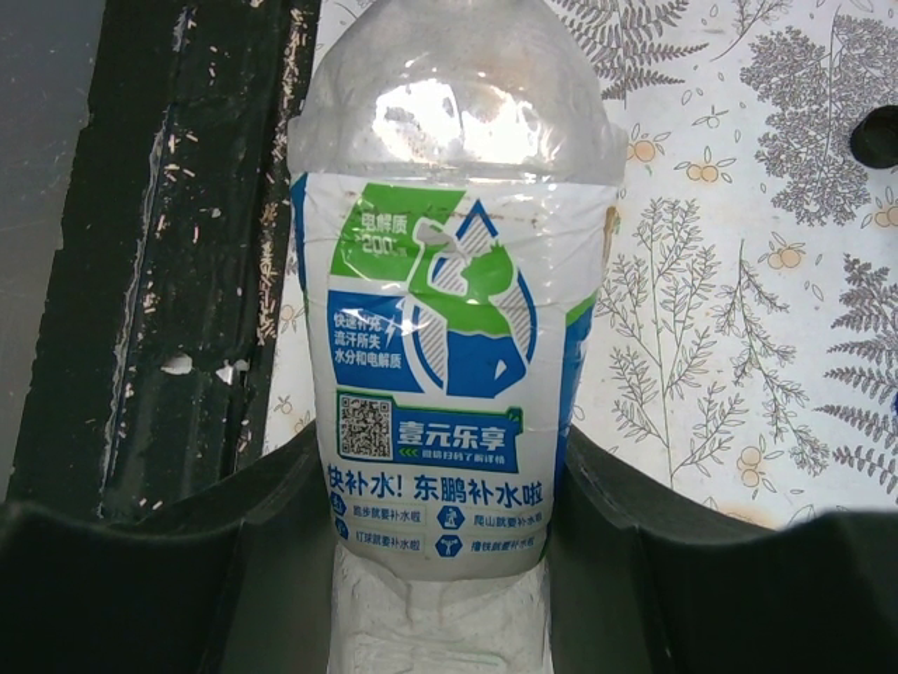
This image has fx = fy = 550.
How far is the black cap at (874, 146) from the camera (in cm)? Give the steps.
Physical size ≈ 2.9 cm
Edges: (874, 111), (874, 167)
Size in the image = 167 − 111 = 56 px
Distance from the camera = focal length × physical size / size in the image = 550 × 2.9 / 56 = 28.5 cm
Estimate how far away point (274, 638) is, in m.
0.072
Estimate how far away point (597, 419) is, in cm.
27.5
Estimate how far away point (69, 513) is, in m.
0.289
